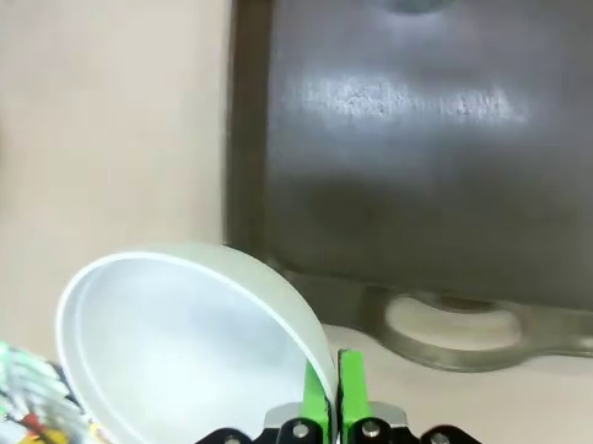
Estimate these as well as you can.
Query: What is the direct line distance between the spot at pixel 556,291 and the spot at pixel 116,31?
1) 7.2 centimetres
2) 15.5 centimetres
3) 72.3 centimetres
4) 33.4 centimetres
Result: 4
Query: Please compute the straight-line distance between the spot at pixel 135,384 and the spot at pixel 373,80.
1) 19.5 centimetres
2) 73.9 centimetres
3) 38.0 centimetres
Result: 1
Query: What is the depth value of the spot at pixel 556,291?
1) 2.9 centimetres
2) 11.8 centimetres
3) 23.8 centimetres
4) 5.9 centimetres
Result: 3
Query: I'd like the distance from the camera to the spot at pixel 135,384.
1) 12.0 centimetres
2) 8.1 centimetres
3) 26.3 centimetres
4) 17.8 centimetres
Result: 4
Query: Can you tell if the spot at pixel 116,31 is more than 20 centimetres away from the camera?
1) No
2) Yes
Result: 2
Query: Could you tell me how far apart the spot at pixel 418,369 and the spot at pixel 418,145 really are?
1) 8.6 centimetres
2) 15.1 centimetres
Result: 2
